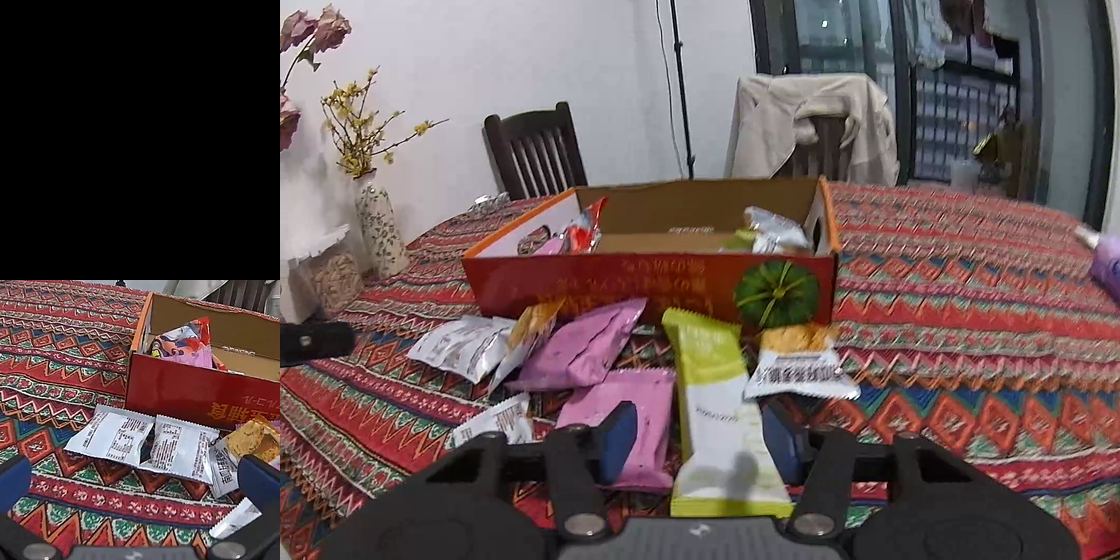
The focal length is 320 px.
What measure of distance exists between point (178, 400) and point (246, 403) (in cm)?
7.0

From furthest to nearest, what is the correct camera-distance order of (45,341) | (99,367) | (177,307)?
1. (177,307)
2. (45,341)
3. (99,367)

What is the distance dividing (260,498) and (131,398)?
0.752ft

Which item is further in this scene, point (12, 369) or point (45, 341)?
point (45, 341)

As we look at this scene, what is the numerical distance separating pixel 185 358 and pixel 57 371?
6.15 inches

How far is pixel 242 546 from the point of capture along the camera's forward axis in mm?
66

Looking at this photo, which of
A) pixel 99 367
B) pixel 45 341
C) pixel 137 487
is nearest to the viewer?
pixel 137 487

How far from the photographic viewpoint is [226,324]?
0.50 m

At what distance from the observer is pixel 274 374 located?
475mm

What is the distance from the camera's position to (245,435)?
0.28 metres

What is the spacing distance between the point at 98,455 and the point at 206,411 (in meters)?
0.12

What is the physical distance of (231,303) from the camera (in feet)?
4.08

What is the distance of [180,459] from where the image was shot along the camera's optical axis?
0.27 m

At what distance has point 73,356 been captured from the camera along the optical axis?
0.43 metres

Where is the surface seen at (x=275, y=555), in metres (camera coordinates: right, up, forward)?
(0.028, -0.029, 0.060)

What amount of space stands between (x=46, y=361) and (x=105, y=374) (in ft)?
0.26

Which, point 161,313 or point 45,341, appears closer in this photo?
point 45,341

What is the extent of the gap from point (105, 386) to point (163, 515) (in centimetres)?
18.2

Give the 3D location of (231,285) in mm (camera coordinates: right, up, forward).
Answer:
(378, 538, 1202)

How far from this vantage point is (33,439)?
290 millimetres

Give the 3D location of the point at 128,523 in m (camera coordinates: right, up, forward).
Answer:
(-0.008, -0.079, 0.236)

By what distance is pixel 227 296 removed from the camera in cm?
123.1

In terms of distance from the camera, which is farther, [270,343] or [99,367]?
[270,343]
